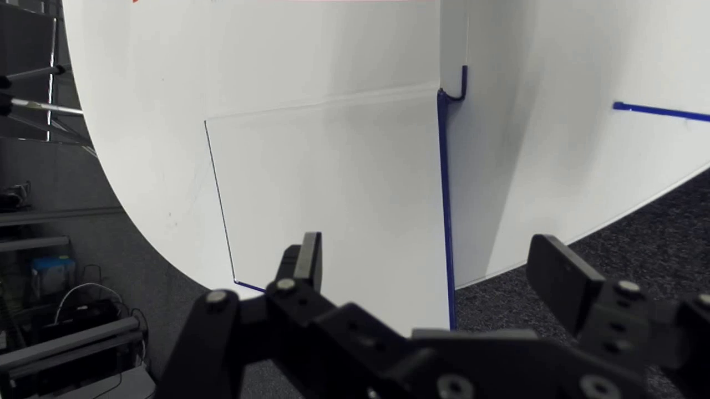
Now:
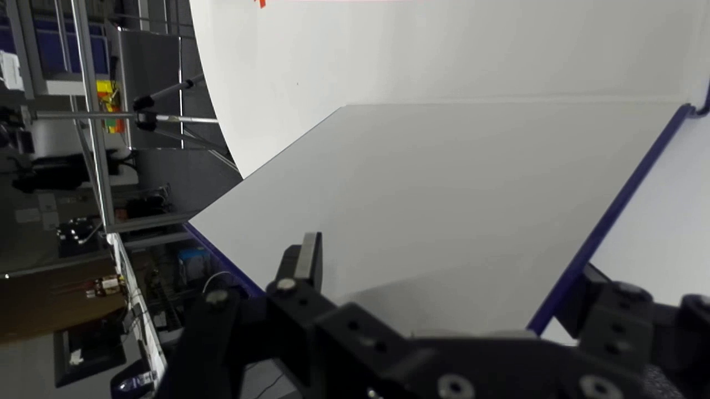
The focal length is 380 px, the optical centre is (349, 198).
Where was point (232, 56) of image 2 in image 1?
[101, 45]
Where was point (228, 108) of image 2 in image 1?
[93, 99]
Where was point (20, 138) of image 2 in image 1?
out of view
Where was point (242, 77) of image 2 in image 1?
[110, 68]
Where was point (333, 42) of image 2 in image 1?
[195, 47]
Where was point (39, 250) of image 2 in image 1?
out of view
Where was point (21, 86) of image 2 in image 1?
out of view
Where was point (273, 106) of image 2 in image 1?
[138, 100]
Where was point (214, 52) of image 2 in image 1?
[82, 39]
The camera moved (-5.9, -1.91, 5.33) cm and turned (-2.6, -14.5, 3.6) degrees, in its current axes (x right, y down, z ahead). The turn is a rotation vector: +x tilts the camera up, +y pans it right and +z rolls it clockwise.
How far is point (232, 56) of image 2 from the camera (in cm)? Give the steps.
Match in image 1: (101, 45)
Lens distortion: small
Corrected for the turn = (101, 45) rotated by (2.6, 14.5, -3.6) degrees = (210, 56)
Disparity in x = 210 - 232 = -22 px
Pixels from centre = 210 - 349 = -139 px
Depth = (focal length * move right - pixels from centre * move ahead) / disparity = (380 * (-5.9) - (-139) * 5.33) / (-22) = (-2242 - (-740.87)) / (-22) = -1501.13 / (-22) = 68.2 cm
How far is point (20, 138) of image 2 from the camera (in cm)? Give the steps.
Match in image 1: out of view, so can't triangulate
Depth by eye ≈ 125.3 cm
